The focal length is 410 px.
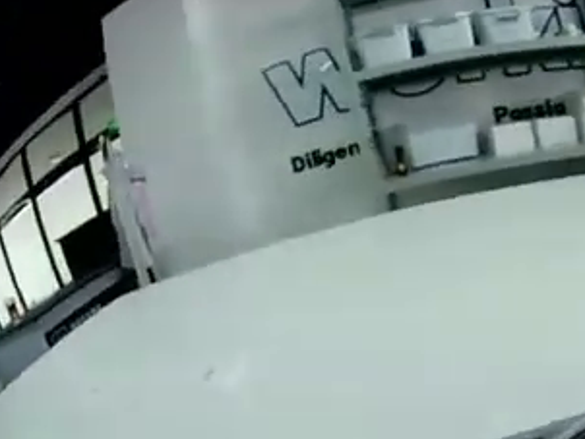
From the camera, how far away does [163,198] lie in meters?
2.714

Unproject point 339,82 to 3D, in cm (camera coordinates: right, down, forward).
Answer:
(25.1, -87.3, 248.8)

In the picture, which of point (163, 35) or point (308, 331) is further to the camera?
point (163, 35)

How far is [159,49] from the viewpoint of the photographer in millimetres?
2560

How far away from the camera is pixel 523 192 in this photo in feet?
2.338

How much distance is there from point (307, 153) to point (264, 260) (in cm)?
184.8

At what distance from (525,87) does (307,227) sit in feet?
5.429

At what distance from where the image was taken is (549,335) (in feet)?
0.779

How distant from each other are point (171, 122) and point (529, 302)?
8.730 ft

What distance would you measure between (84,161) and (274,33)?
2.287 meters

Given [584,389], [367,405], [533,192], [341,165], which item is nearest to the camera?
[584,389]

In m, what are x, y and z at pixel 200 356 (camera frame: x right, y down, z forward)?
(-0.111, 0.149, 0.445)

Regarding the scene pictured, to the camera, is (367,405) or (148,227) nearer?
(367,405)

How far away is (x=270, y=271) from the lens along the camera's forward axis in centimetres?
72.6

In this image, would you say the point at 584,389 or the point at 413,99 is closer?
the point at 584,389

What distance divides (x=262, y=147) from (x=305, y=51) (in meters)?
0.681

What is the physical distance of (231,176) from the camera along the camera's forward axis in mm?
2668

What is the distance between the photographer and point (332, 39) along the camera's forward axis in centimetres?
245.0

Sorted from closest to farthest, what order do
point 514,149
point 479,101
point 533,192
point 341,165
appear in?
point 533,192
point 514,149
point 479,101
point 341,165

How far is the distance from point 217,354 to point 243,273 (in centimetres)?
36.1

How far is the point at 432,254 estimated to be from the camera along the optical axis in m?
0.508

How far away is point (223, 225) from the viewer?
2.698 meters

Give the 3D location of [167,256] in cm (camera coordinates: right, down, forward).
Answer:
(-88.0, 21.6, 276.9)
